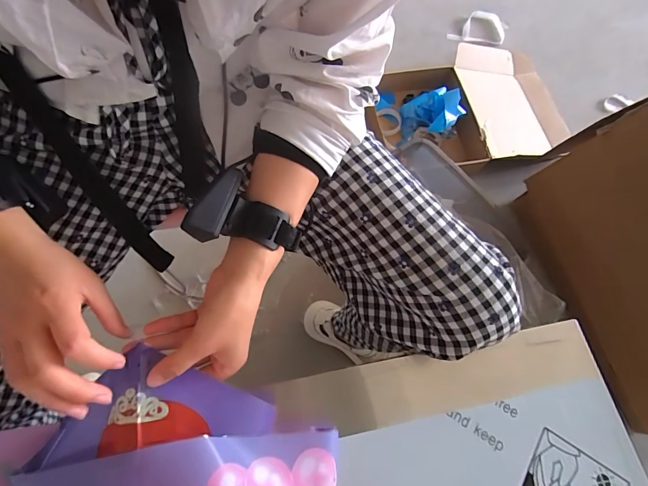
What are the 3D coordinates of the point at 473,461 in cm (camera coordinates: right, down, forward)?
(15.8, 23.4, 39.3)

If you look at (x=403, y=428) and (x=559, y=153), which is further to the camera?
(x=559, y=153)

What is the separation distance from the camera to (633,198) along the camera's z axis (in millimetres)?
688

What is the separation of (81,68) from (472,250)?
0.36m

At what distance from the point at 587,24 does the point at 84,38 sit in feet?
5.75

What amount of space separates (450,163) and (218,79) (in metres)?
0.62

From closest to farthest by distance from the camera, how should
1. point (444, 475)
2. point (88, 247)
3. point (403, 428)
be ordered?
point (88, 247) → point (444, 475) → point (403, 428)

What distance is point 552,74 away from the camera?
122.2 centimetres

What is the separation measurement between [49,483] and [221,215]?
27.9 centimetres

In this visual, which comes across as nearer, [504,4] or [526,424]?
[526,424]

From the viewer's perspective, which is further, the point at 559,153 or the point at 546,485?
the point at 559,153

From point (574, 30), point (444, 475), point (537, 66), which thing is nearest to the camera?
point (444, 475)

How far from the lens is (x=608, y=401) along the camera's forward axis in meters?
0.41

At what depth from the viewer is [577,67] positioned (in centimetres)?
124.1

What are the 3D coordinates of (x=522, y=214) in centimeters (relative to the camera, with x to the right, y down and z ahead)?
(49.7, -7.2, 93.0)

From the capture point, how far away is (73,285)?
0.27m

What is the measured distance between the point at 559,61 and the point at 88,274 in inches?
60.00

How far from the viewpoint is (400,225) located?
13.45 inches

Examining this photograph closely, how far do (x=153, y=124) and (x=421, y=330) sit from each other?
33.7 cm

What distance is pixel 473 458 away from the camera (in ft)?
1.29

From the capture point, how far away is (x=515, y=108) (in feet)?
3.68

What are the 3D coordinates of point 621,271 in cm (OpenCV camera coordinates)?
(58.6, 5.7, 74.6)

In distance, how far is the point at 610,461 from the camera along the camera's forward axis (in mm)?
382
